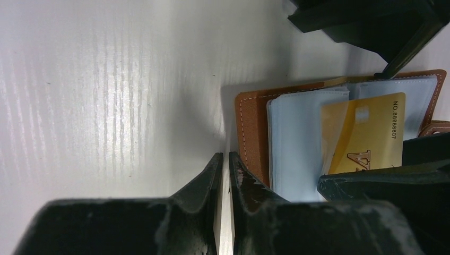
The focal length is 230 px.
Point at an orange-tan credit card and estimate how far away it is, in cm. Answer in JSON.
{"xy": [363, 122], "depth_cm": 14.3}
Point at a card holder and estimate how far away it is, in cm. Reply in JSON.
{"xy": [250, 102], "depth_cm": 13.6}
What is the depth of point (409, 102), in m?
0.162
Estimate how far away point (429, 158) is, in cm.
13.9
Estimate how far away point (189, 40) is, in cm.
12.5
